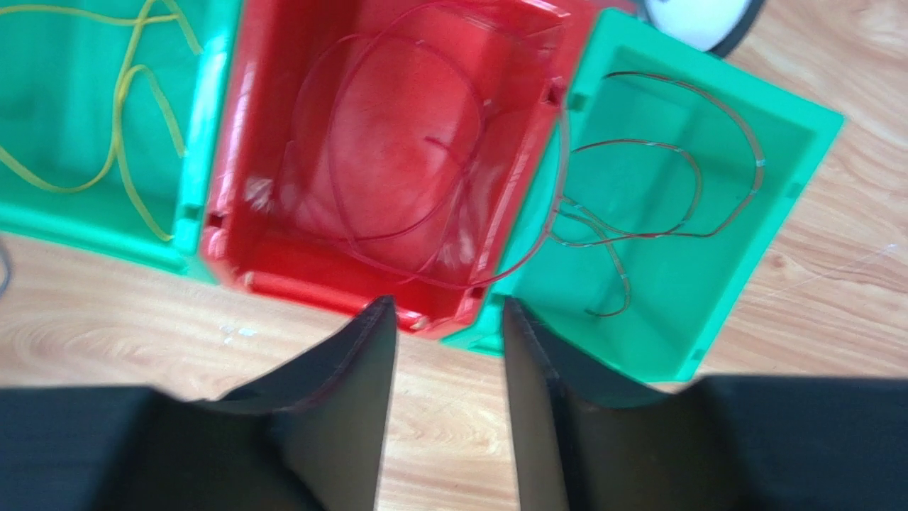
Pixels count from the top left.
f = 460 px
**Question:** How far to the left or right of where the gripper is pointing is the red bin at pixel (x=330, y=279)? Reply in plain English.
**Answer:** For the red bin at pixel (x=330, y=279): 62 millimetres to the left.

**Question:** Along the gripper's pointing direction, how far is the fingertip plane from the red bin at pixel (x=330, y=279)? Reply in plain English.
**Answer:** 62 millimetres more.

